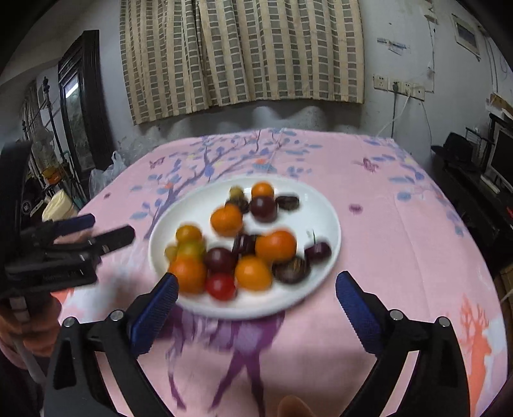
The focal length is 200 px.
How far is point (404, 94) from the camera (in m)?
0.70
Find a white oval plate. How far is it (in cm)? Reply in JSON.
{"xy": [324, 205], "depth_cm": 27.1}
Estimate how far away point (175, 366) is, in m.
0.14
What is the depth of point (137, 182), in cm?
47.5
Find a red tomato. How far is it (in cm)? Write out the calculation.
Pixel: (220, 285)
Opposite edges: (221, 272), (221, 301)
Apparent size = 301 − 272 = 29 px
Physical size ≈ 2.9 cm
Distance = focal length × physical size ÷ apparent size = 200 × 2.9 ÷ 29 = 20.0 cm
